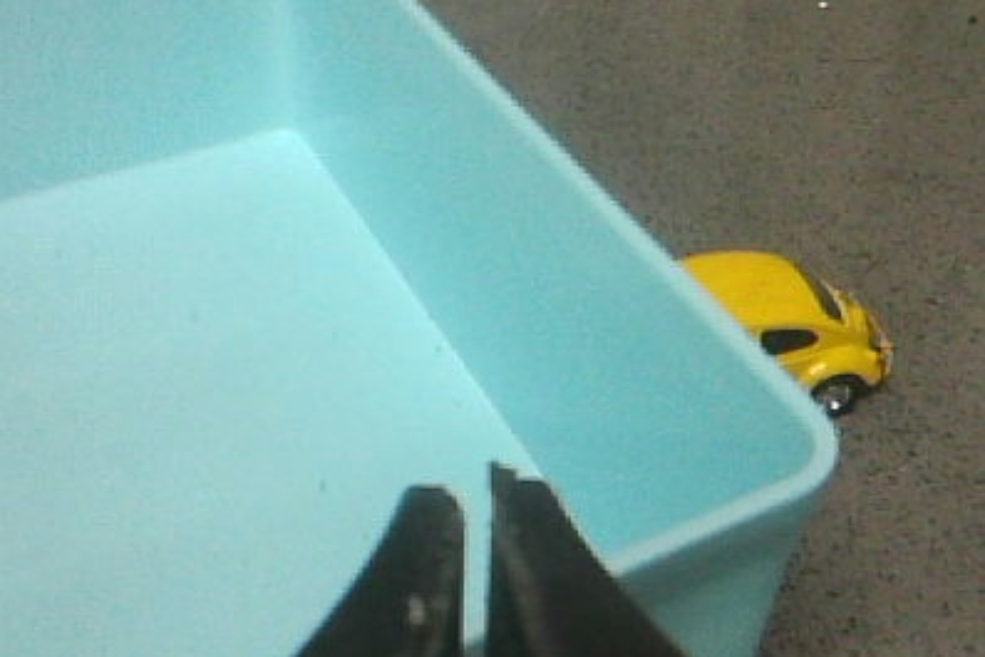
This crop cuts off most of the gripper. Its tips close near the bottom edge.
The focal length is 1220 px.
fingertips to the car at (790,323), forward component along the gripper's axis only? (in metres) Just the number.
0.224
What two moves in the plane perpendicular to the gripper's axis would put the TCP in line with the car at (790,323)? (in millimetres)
94 to the right / 61 down
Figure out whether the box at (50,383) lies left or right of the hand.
left
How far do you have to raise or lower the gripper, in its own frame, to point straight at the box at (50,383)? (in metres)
0.089 down
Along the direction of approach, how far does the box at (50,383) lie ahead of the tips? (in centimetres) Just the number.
24.7
